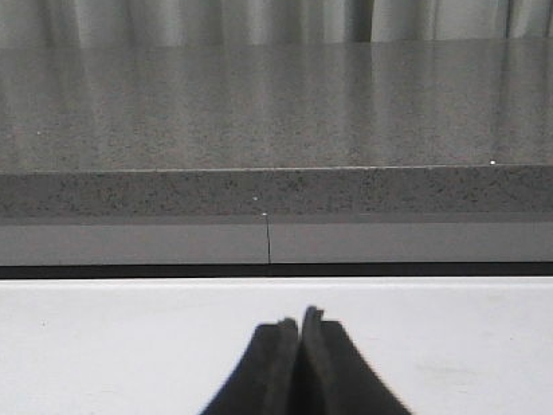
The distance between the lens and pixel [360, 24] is 1110 mm.
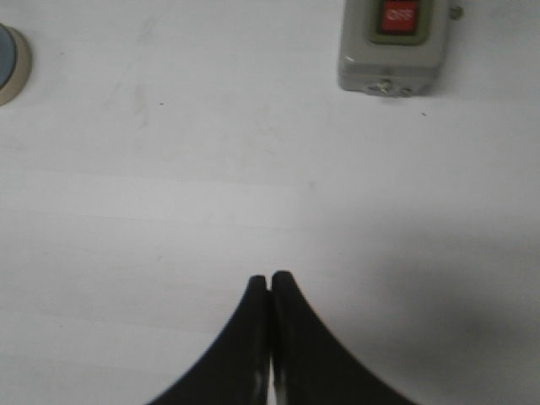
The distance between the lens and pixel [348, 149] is 290 mm.
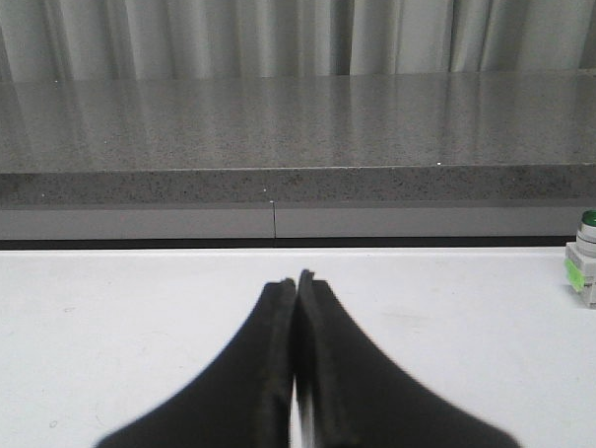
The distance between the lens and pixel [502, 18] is 1028 mm.
